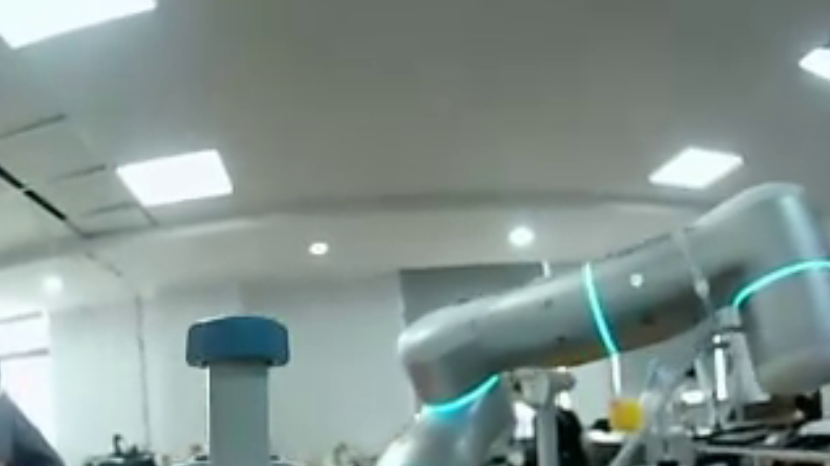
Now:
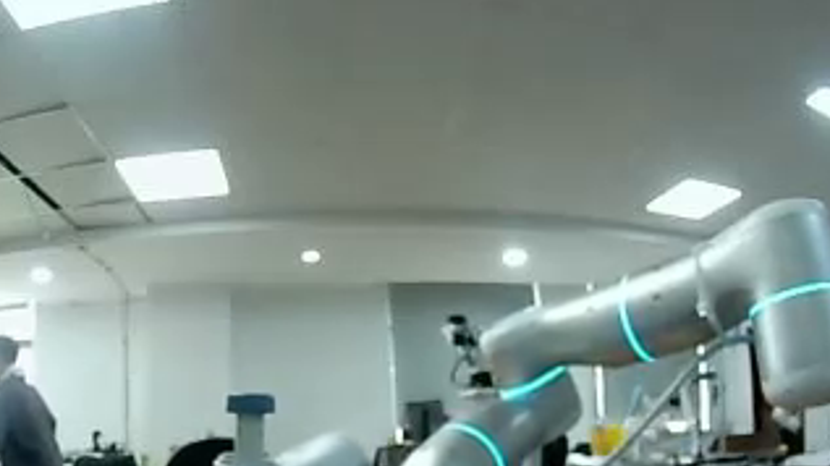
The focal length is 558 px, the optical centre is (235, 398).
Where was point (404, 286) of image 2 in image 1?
[414, 272]
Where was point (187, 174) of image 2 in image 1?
[188, 175]
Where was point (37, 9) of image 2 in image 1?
[25, 27]
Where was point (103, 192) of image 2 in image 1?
[107, 199]
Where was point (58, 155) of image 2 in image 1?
[60, 166]
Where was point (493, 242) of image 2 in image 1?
[499, 223]
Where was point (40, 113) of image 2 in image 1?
[38, 127]
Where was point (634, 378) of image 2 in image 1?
[649, 350]
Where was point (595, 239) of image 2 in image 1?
[600, 214]
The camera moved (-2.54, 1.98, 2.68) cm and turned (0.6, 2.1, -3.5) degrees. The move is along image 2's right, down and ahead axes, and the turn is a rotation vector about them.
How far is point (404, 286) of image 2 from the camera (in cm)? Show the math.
Same point in image 1: (414, 272)
Lens distortion: too large to triangulate
Estimated depth: about 544.6 cm
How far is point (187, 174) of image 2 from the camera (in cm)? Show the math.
Same point in image 1: (188, 175)
Lens distortion: too large to triangulate
Estimated depth: about 309.2 cm
